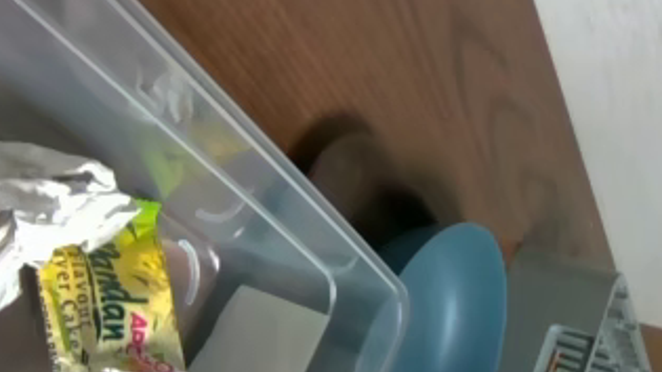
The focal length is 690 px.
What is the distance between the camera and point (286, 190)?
8.90 inches

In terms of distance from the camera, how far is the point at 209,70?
314 millimetres

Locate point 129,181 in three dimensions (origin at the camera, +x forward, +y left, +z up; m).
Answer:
(0.286, 0.077, 0.001)

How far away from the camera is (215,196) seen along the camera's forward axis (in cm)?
28.2

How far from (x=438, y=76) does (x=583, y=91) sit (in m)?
0.244

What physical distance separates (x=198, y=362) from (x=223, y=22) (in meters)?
0.151

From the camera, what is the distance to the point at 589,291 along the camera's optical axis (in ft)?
1.922

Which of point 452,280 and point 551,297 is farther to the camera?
point 551,297

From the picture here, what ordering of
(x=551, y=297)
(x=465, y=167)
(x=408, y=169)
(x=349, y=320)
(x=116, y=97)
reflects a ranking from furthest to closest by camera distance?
(x=551, y=297), (x=465, y=167), (x=408, y=169), (x=349, y=320), (x=116, y=97)

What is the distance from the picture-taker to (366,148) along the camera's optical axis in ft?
1.323

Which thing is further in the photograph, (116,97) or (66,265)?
(66,265)

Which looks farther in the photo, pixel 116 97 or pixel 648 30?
pixel 648 30

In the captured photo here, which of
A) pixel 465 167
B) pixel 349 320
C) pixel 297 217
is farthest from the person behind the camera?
pixel 465 167

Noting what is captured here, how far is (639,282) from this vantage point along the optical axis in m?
0.984

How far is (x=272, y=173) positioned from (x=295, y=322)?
0.107 meters

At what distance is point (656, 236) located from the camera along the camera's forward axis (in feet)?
2.719

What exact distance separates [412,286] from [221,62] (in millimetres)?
225

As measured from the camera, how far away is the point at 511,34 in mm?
543

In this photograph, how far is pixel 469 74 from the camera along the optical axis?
49.9 cm

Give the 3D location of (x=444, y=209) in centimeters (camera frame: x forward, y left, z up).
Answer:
(50.5, -8.5, -1.7)

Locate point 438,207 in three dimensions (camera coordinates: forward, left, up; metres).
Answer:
(0.496, -0.079, -0.015)

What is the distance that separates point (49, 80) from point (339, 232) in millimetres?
110

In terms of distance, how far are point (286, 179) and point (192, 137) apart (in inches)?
1.18
